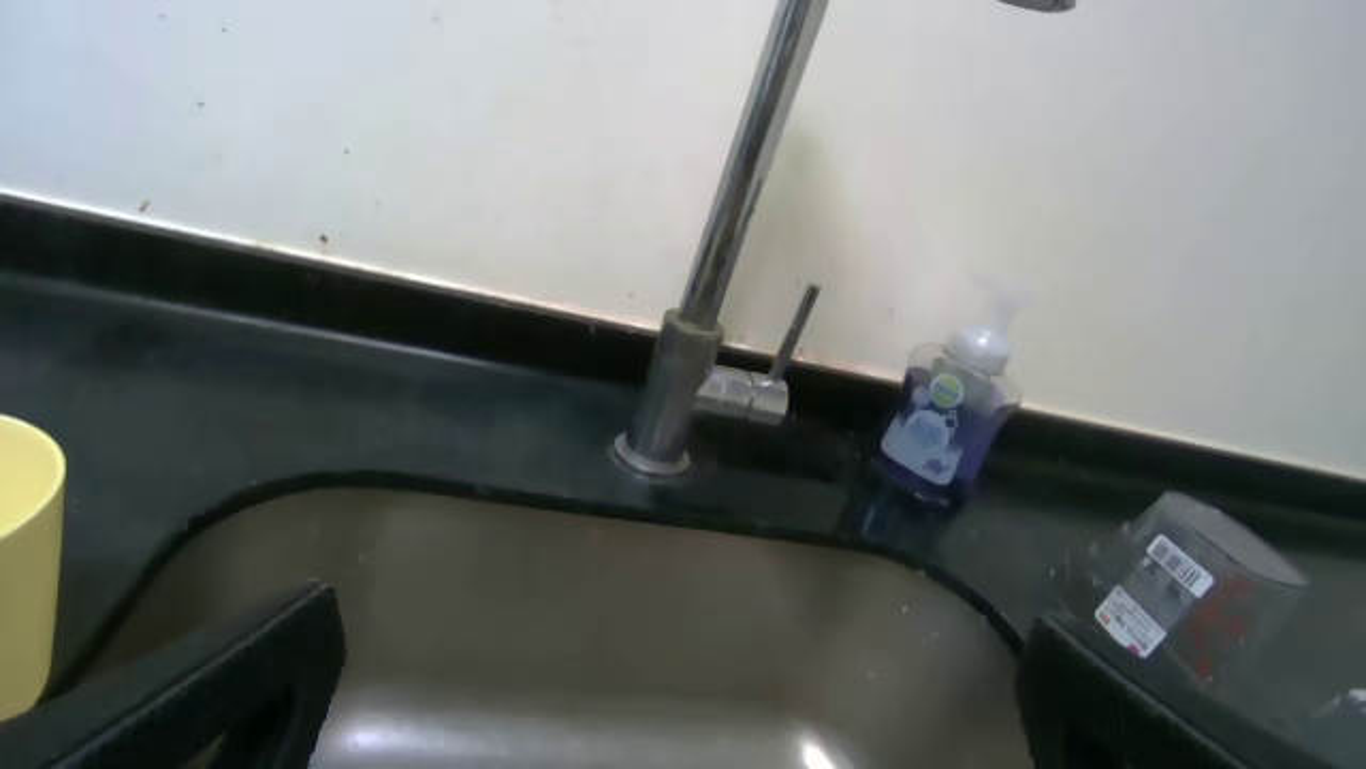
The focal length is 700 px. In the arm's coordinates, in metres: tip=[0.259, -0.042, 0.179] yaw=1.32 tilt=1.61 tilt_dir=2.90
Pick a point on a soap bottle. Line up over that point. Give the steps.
Soap bottle: at (952, 417)
Going straight down, the gripper lands: below the picture
Offset right in the picture ≈ 0.211 m
Offset up in the picture ≈ 0.346 m
Picture right, in the arm's axes = (cos(yaw), sin(yaw)) = (cos(1.32), sin(1.32)) = (0.248, 0.969)
Picture up, in the arm's axes = (-sin(yaw), cos(yaw)) = (-0.969, 0.248)
Move = offset right × picture right + offset up × picture up = 0.211 × (0.248, 0.969) + 0.346 × (-0.969, 0.248) = (-0.283, 0.290) m
Goal = tip + move = (0.259, -0.042) + (-0.283, 0.290) = (-0.024, 0.248) m
Length of the move = √((-0.283)² + 0.290²) = 0.405 m
Lined up before the move (within 0.02 m)? 0.405 ≥ 0.02, so no
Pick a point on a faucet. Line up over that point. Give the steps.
Faucet: at (726, 255)
Going straight down, the gripper lands: below the picture
Offset right in the picture ≈ 0.026 m
Offset up in the picture ≈ 0.298 m
Picture right, in the arm's axes = (cos(yaw), sin(yaw)) = (cos(1.32), sin(1.32)) = (0.248, 0.969)
Picture up, in the arm's axes = (-sin(yaw), cos(yaw)) = (-0.969, 0.248)
Move = offset right × picture right + offset up × picture up = 0.026 × (0.248, 0.969) + 0.298 × (-0.969, 0.248) = (-0.282, 0.099) m
Goal = tip + move = (0.259, -0.042) + (-0.282, 0.099) = (-0.023, 0.057) m
Length of the move = √((-0.282)² + 0.099²) = 0.299 m
Lined up before the move (within 0.02 m)? 0.299 ≥ 0.02, so no
